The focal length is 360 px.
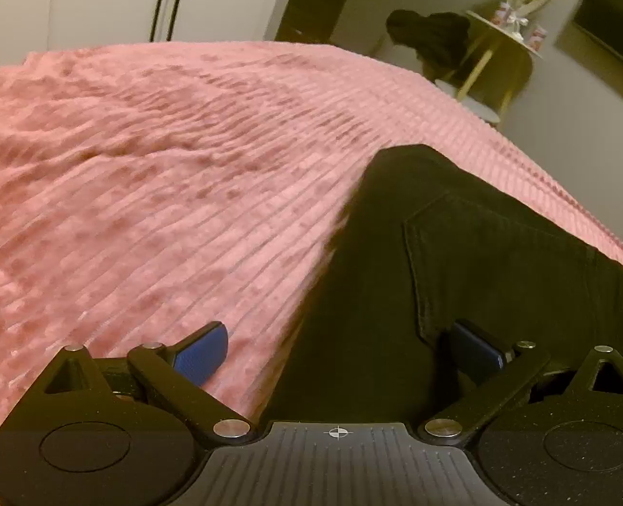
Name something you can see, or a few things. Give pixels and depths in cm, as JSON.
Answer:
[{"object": "small round table", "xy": [504, 36], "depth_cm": 129.1}]

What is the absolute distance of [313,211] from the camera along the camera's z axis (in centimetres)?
26.9

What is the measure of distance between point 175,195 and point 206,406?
0.185 metres

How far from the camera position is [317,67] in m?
0.486

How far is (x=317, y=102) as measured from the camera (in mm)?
396

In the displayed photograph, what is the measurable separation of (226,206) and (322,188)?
0.088m

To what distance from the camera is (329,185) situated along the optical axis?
0.298 metres

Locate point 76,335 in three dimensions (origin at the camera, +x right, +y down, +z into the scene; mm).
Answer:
(-118, 42, 148)

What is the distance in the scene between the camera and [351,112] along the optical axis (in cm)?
40.9

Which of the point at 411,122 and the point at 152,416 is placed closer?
the point at 152,416

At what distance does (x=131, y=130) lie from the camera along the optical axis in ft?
0.829

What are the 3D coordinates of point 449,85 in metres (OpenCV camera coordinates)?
(0.701, -0.864, 1.614)

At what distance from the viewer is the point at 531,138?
1.659 metres

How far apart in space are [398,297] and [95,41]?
3.975 ft

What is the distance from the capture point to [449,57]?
5.157 feet

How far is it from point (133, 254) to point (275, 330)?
3.61 inches

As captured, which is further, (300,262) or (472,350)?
(300,262)
